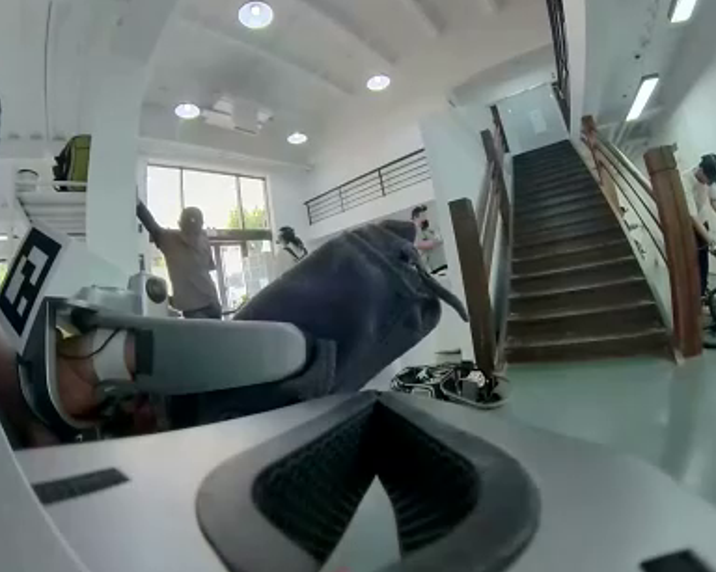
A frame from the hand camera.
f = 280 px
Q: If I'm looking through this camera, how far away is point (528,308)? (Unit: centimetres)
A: It's 211.0 centimetres away.
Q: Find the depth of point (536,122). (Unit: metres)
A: Approximately 5.710 metres.
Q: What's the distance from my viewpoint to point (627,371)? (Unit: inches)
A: Roughly 48.5 inches.
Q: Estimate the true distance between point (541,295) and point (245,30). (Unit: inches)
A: The distance is about 240.8 inches.
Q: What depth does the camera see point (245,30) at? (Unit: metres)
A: Somewhere near 3.748 metres.
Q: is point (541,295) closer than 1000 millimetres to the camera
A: Nope.
